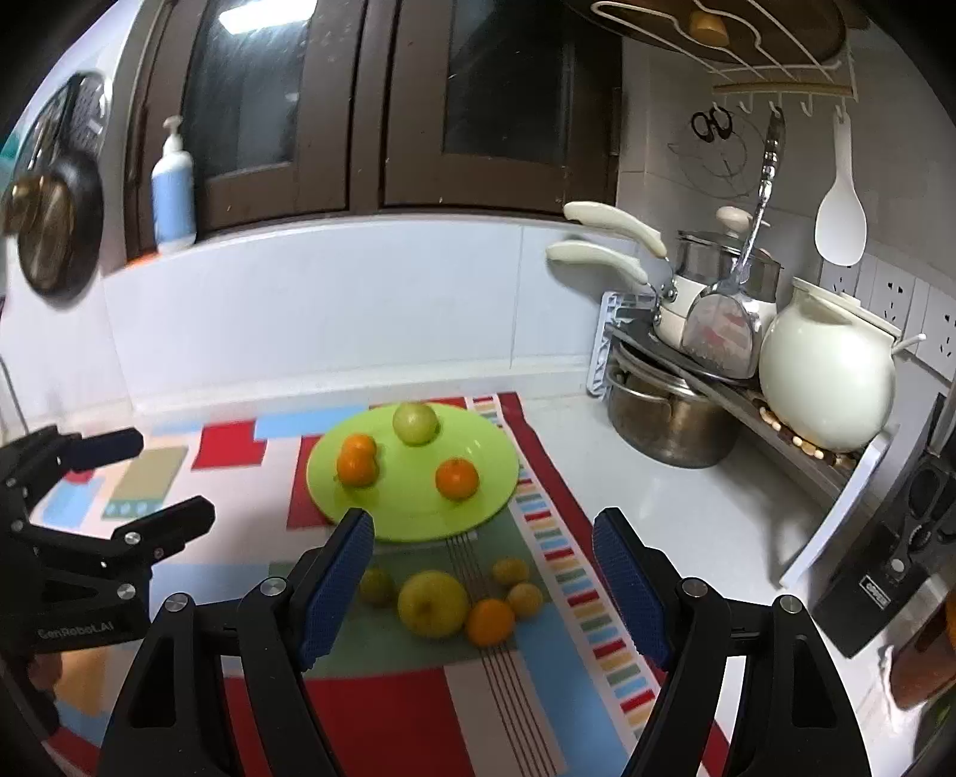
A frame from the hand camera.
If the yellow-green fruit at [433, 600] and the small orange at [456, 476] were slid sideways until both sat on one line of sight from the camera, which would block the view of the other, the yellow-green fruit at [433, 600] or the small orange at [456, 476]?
The yellow-green fruit.
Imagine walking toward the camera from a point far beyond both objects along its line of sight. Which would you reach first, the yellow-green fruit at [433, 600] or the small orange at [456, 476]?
The small orange.
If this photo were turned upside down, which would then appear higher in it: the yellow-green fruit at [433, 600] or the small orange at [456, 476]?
The yellow-green fruit.
